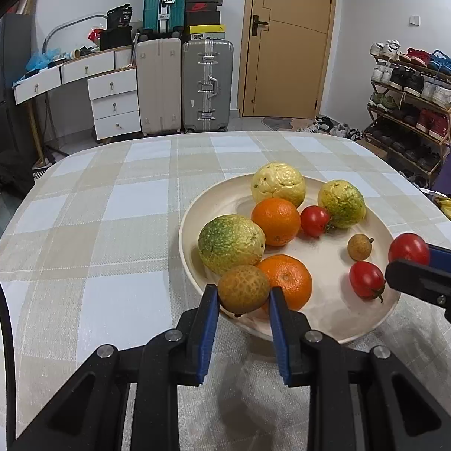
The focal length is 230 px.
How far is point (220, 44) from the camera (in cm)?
110.0
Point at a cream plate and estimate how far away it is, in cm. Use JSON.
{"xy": [333, 311], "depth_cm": 15.7}
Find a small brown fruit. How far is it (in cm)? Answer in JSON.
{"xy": [360, 245], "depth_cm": 18.2}
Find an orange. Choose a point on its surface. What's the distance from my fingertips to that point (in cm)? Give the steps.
Where the fingertips would meet: pixel (243, 292), depth ~ 13.1 cm
Orange: pixel (277, 217), depth ~ 17.5 cm
Ahead = object depth - fingertip depth = 17.5 - 13.1 = 4.4 cm
Right of the fingertips ~ 2.6 cm
Down from the fingertips ~ -4.7 cm
Straight-line distance = sqrt(ahead**2 + right**2 + down**2) = sqrt(4.4**2 + 2.6**2 + (-4.7)**2) = 6.9 cm
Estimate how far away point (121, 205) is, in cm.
23.2
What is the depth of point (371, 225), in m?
0.213
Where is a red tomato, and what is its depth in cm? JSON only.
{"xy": [411, 247], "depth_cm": 10.6}
